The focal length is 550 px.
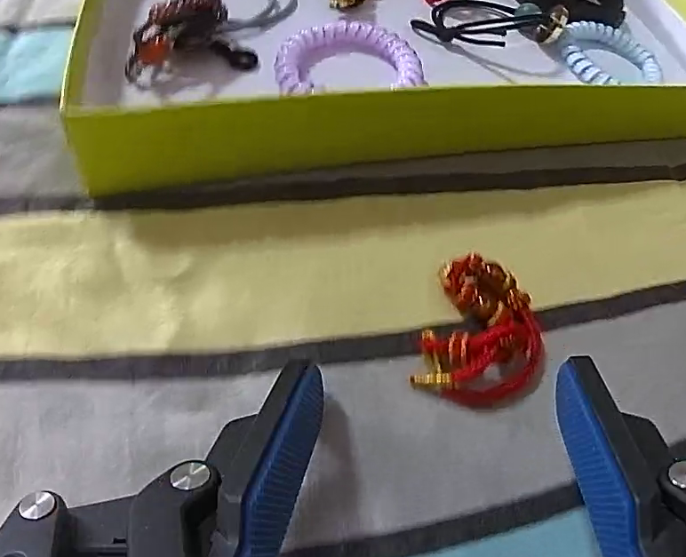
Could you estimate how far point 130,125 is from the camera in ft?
0.44

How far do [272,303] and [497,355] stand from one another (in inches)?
2.42

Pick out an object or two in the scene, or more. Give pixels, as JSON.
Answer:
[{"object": "red bracelet", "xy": [484, 339]}]

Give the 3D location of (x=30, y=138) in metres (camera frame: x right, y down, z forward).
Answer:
(-0.111, -0.045, 0.164)

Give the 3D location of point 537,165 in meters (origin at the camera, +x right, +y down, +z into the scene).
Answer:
(0.068, -0.040, 0.181)

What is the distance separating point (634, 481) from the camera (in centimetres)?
7.3

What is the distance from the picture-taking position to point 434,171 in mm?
174

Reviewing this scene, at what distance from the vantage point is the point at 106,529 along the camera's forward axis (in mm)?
78

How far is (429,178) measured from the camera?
0.17 m

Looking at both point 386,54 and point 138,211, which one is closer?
point 138,211

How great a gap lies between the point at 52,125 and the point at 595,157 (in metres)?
0.20

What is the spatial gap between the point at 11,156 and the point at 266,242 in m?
0.10

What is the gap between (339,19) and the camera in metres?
0.21

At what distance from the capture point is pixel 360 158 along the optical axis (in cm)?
16.9

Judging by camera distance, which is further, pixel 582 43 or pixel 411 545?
pixel 582 43

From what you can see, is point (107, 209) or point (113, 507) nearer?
point (113, 507)

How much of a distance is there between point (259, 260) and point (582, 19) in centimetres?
19.6

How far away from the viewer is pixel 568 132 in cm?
17.9
